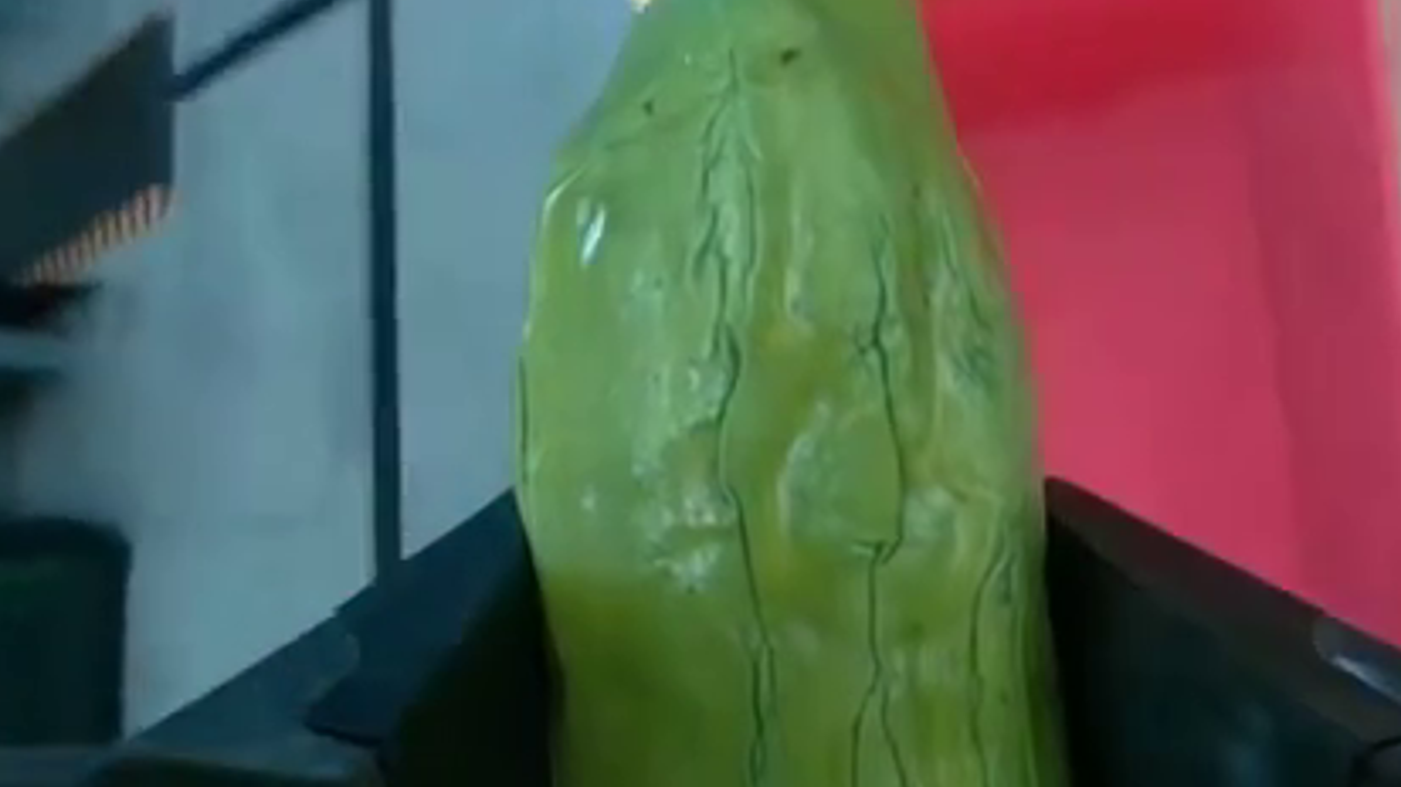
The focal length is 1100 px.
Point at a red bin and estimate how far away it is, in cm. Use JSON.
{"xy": [1195, 232], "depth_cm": 22.4}
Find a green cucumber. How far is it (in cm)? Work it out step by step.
Position in the image: (788, 503)
Endpoints: (517, 467), (1029, 407)
Apparent size = sqrt((1029 - 517)**2 + (467 - 407)**2) = 516 px
True size ~ 3.8 cm
Depth = focal length * true size / apparent size = 1100 * 3.8 / 516 = 8.1 cm
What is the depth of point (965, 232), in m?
0.08
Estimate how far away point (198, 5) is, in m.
2.28
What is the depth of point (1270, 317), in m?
0.21
